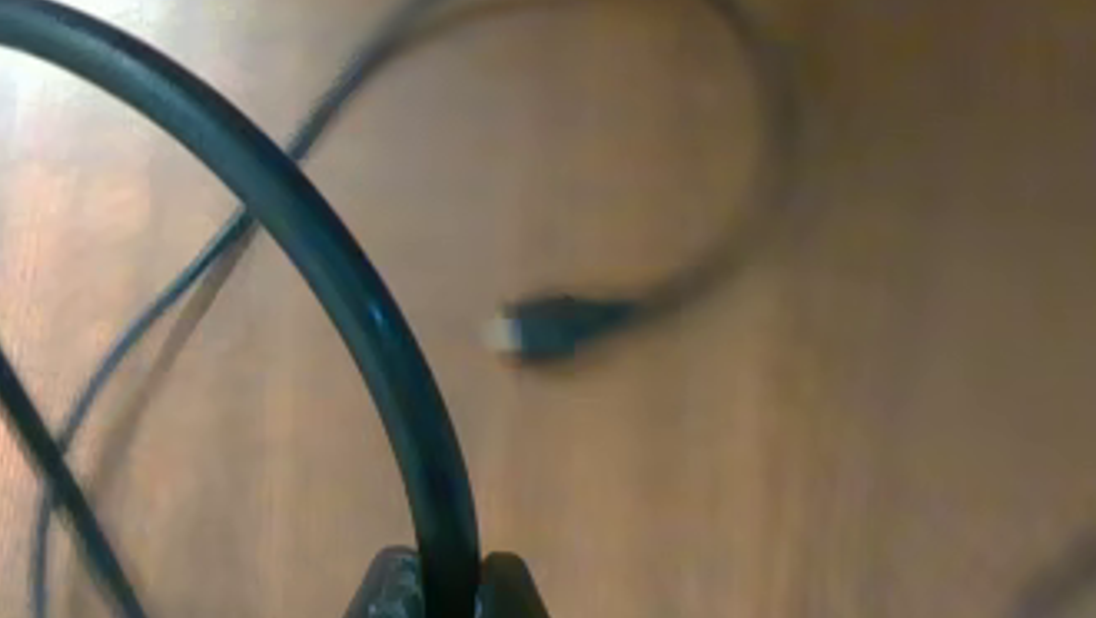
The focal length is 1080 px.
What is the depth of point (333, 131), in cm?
41.1
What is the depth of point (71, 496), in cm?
39.4
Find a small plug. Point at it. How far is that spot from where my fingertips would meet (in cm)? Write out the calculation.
Where the fingertips would meet: at (460, 610), depth: about 9.5 cm
Small plug: at (546, 327), depth: about 39.6 cm
Ahead = object depth - fingertip depth = 39.6 - 9.5 = 30.1 cm
Right of the fingertips: about 2.8 cm
Down from the fingertips: about 0.2 cm
Total distance = sqrt(ahead^2 + right^2 + down^2) = sqrt(30.1^2 + 2.8^2 + 0.2^2) = 30.2 cm
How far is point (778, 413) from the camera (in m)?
0.387
